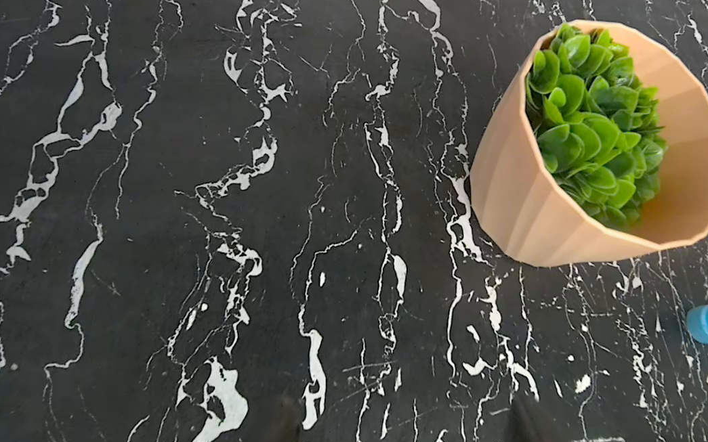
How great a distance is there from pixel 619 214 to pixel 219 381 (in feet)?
0.811

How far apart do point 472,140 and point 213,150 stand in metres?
0.195

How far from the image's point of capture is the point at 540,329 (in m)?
0.320

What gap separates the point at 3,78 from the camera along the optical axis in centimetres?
32.2

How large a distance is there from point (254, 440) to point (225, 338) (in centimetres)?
21.9

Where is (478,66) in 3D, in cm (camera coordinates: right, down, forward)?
(11.0, -12.7, 37.7)

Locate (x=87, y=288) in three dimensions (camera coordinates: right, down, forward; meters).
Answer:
(-0.153, 0.034, 0.294)

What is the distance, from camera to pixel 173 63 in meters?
0.339

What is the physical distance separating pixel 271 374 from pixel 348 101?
0.613 feet

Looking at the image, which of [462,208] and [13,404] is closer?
[13,404]

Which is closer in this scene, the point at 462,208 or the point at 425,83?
the point at 462,208

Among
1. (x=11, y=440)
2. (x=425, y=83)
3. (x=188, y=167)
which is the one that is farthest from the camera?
(x=425, y=83)

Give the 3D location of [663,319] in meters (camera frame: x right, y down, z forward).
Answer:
(0.239, 0.071, 0.334)

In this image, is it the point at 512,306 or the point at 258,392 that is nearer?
the point at 258,392

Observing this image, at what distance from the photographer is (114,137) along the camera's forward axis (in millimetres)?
320

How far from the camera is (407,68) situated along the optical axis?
0.366 metres

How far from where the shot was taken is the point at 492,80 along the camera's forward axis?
0.375 m

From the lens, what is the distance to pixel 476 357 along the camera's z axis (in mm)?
310

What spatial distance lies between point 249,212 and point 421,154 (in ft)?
0.431

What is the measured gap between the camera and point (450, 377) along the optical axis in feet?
0.999

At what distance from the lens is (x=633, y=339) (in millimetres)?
328

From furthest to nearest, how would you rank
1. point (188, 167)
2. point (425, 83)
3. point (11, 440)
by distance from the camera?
point (425, 83) → point (188, 167) → point (11, 440)

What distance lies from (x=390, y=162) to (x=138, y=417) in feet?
0.691
